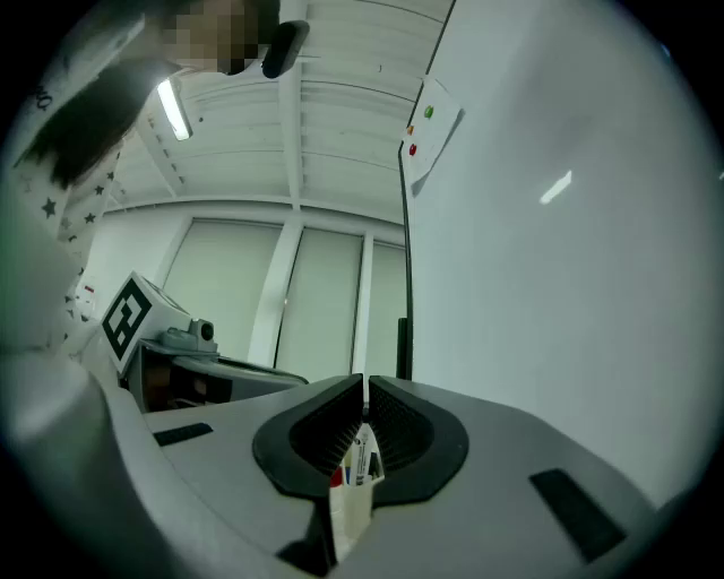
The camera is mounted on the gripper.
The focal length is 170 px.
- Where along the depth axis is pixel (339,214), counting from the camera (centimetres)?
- 203.7 cm.
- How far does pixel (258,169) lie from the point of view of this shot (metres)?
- 1.574 m.
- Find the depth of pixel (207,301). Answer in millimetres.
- 1642 mm.
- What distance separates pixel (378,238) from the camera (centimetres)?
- 211.1 cm.
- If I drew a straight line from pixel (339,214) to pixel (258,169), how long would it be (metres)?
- 1.136 m.
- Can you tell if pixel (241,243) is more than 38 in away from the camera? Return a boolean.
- True
